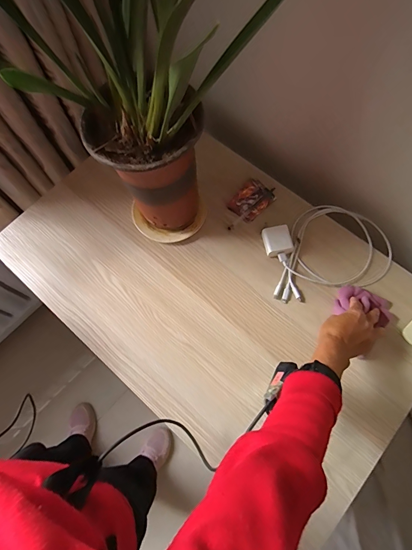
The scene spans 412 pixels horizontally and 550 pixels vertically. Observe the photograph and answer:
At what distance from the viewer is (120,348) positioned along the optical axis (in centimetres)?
61.8

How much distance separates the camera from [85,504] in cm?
39.3

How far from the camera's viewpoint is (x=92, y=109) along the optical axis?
0.462 m

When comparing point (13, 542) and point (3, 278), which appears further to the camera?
point (3, 278)

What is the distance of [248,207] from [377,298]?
0.299 meters

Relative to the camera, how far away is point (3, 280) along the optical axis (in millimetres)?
1096

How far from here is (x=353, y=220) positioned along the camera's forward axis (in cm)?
68.3

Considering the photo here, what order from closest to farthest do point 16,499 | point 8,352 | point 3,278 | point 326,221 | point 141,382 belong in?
1. point 16,499
2. point 141,382
3. point 326,221
4. point 3,278
5. point 8,352

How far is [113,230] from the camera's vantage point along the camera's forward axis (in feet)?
2.188

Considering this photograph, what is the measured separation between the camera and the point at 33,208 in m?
0.707

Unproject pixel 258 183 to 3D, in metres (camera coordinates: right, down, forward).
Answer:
(0.108, -0.189, 0.706)

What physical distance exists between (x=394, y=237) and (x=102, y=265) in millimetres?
606

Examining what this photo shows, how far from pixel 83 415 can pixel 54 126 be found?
0.965 m

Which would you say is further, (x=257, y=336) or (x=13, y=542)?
(x=257, y=336)

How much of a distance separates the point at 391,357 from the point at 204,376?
0.324 meters

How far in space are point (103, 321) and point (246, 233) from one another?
1.050ft

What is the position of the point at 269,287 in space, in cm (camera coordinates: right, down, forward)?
(11.9, 2.4, 64.1)

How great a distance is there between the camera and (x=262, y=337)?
0.611 meters

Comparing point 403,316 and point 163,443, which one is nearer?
point 403,316

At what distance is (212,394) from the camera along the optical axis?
57.9cm

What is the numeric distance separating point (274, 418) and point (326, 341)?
0.159m

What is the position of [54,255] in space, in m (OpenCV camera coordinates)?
(-0.291, -0.036, 0.664)

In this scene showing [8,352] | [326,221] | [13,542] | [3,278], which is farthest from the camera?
[8,352]
